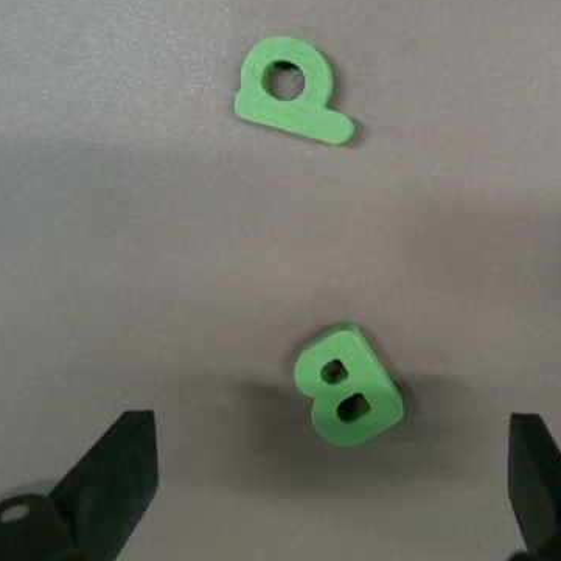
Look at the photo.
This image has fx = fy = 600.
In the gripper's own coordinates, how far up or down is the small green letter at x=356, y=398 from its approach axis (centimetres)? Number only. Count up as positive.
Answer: 0.9
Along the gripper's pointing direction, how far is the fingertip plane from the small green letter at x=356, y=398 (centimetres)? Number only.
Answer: 1.2
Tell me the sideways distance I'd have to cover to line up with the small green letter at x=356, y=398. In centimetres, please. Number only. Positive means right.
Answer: 0.6
